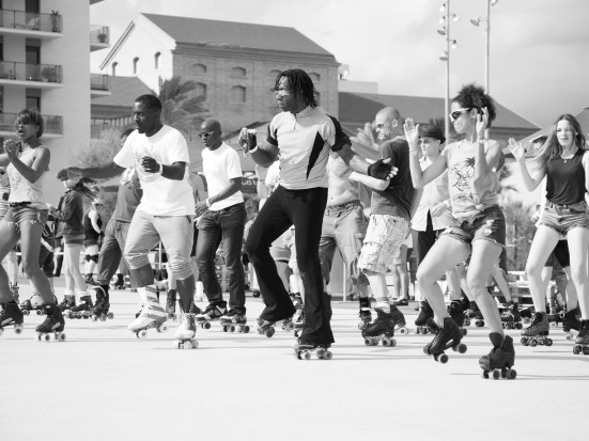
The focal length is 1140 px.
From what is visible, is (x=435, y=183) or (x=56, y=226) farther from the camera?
(x=56, y=226)

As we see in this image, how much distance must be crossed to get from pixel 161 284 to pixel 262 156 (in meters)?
12.6

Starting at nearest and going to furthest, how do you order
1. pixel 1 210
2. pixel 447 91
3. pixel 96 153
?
pixel 1 210
pixel 447 91
pixel 96 153

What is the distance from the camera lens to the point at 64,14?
69.0 m

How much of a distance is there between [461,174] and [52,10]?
63851mm

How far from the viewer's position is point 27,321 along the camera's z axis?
1341 centimetres

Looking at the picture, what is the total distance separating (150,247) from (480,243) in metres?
3.43

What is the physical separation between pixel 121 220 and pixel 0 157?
8.87 feet

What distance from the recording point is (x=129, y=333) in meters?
11.5

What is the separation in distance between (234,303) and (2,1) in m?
59.0

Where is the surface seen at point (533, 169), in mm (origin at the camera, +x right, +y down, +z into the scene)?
(2020, -433, 9588)

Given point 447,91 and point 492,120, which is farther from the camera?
point 447,91

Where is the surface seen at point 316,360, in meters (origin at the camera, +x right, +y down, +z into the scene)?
(0.17, 1.08, 8.75)

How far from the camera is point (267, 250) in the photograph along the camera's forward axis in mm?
9322

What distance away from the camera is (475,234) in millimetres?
7890

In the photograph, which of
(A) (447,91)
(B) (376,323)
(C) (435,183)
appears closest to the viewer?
(B) (376,323)

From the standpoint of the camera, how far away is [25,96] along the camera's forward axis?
67.6m

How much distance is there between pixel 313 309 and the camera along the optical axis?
8874mm

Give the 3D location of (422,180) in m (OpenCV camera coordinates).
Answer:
(0.91, -0.28, 8.11)

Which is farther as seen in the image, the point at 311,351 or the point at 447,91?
the point at 447,91

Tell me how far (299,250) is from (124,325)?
4558 millimetres

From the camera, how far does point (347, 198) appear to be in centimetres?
1152

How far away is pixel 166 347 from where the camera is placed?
9789 millimetres
